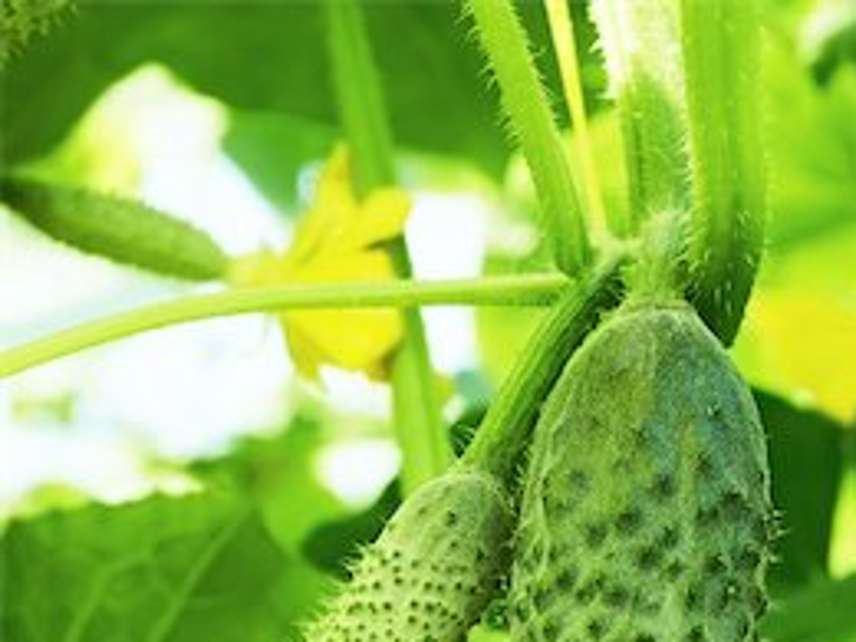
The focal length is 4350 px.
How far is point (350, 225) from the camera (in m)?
0.629
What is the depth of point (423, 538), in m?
0.502
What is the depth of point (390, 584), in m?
0.499
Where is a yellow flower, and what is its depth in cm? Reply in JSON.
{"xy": [337, 261], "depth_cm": 62.9}
